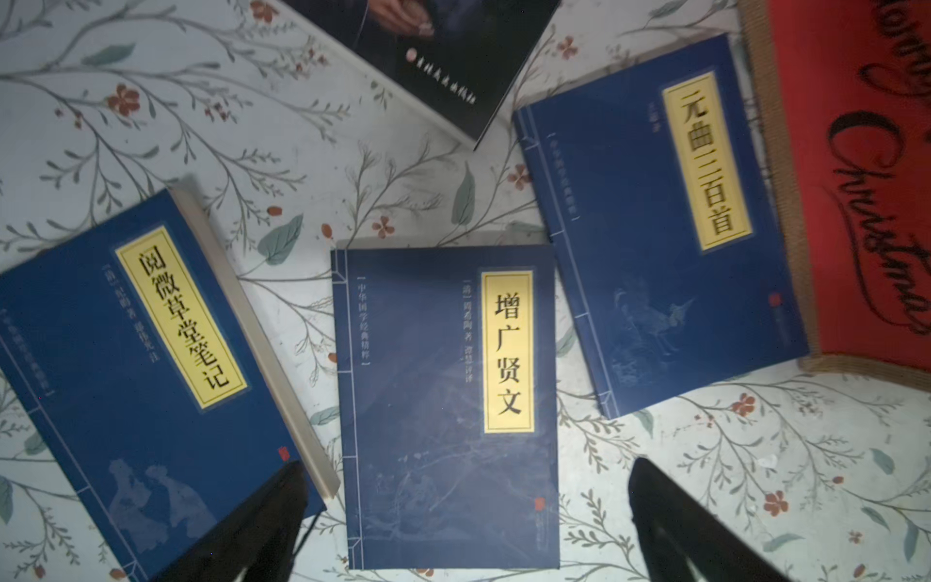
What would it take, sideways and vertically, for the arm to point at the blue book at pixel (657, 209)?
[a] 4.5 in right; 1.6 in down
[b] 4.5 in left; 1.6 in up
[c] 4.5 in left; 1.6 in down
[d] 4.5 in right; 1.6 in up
d
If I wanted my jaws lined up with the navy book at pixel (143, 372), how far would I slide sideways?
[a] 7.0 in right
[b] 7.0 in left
b
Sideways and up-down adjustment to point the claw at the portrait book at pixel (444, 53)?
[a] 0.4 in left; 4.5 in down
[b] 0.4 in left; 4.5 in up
b
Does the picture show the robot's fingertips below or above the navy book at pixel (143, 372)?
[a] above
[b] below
b
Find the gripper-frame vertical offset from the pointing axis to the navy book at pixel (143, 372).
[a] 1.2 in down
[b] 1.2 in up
a
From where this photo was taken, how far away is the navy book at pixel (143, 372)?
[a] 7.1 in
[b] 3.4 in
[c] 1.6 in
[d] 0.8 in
a
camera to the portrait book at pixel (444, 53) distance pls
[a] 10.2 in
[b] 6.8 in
b
